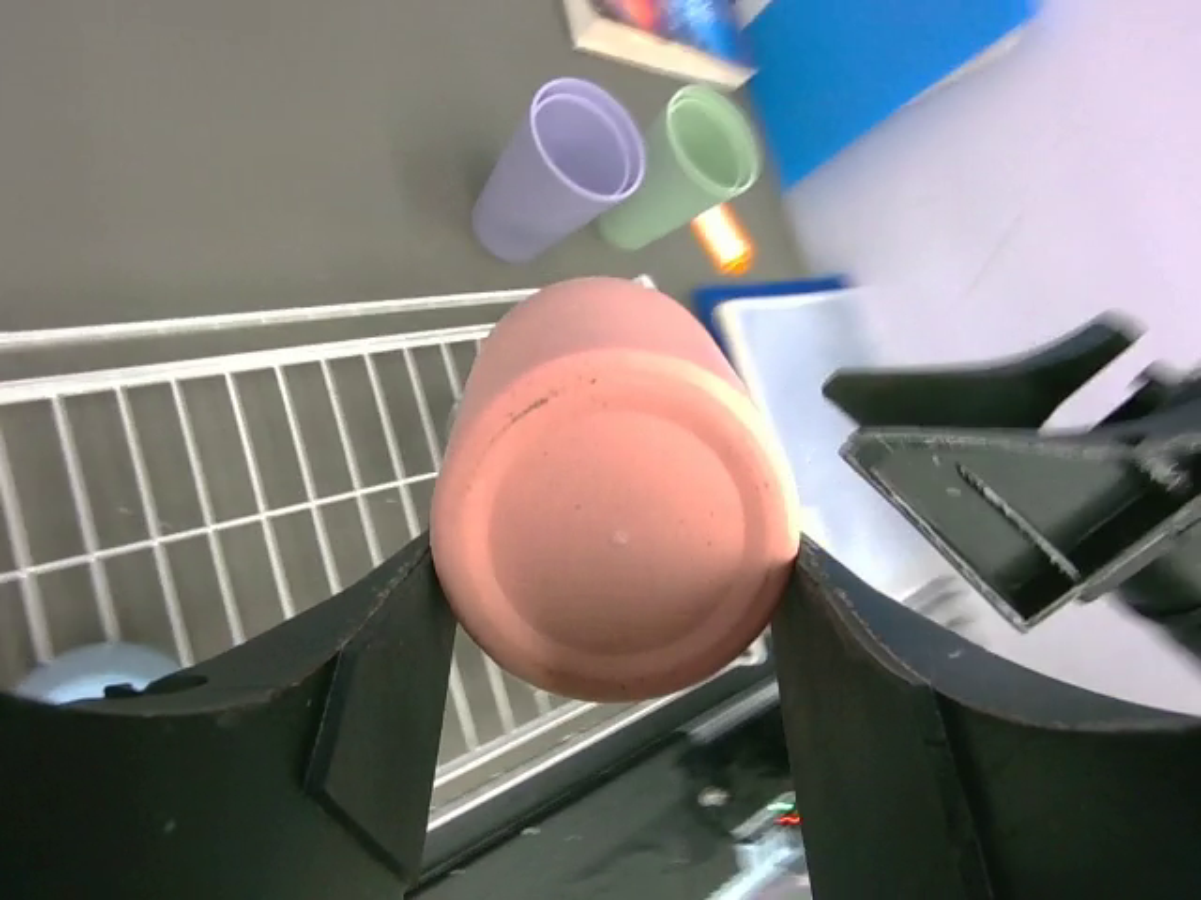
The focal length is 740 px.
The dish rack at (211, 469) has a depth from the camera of 16.9in.
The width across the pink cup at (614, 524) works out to 2.4in.
